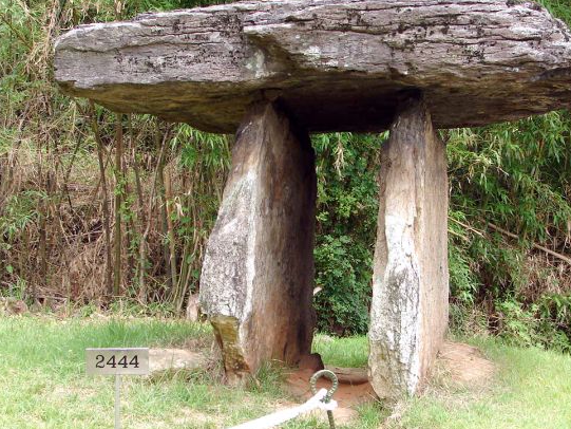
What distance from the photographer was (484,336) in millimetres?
8239

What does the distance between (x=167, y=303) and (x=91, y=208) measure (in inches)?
62.8

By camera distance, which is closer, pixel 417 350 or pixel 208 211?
pixel 417 350

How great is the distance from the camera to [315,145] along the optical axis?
8.41 m

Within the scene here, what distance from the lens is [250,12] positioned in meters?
5.12

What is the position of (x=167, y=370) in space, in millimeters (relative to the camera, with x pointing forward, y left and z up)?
(5587, 796, -1048)

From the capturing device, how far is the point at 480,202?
9.49 meters

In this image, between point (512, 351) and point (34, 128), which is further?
point (34, 128)

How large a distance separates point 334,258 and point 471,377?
10.7 feet

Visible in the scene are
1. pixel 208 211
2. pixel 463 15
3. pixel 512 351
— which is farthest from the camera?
pixel 208 211

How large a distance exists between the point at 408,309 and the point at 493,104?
5.30 feet

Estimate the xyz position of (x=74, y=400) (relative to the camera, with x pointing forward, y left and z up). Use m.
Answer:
(5.04, 1.28, -1.13)

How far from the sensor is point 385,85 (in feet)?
17.8

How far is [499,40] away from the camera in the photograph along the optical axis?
4781 millimetres

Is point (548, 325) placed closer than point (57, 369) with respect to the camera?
No

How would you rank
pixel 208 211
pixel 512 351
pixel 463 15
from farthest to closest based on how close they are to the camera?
pixel 208 211 > pixel 512 351 > pixel 463 15

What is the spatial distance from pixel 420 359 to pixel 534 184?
4.47 meters

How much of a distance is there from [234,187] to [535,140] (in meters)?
4.59

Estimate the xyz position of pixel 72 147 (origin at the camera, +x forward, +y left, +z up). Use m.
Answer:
(9.55, 2.45, 0.77)

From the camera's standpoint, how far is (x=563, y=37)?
4.82 meters

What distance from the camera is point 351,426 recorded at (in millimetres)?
4977

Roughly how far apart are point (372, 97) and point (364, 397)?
6.75ft

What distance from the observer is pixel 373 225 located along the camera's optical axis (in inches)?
360
